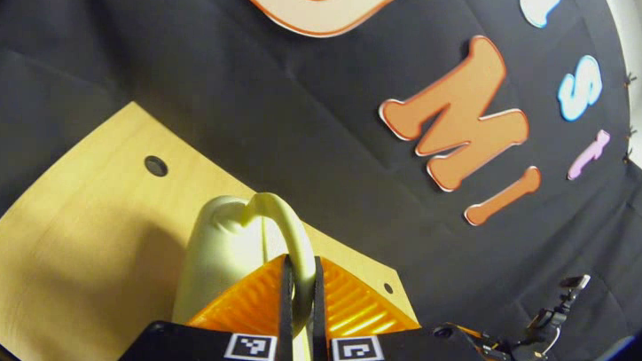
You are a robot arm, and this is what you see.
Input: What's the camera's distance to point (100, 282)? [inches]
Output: I'd estimate 11 inches.
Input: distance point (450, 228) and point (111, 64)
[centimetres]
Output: Roughly 108 centimetres in a straight line.
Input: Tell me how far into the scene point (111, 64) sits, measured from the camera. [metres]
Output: Close to 0.44 metres.
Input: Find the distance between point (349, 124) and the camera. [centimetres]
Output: Point (349, 124) sits about 58 centimetres away.
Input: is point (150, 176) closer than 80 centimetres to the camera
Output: Yep.
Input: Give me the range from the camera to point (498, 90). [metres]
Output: Depth: 0.52 metres.
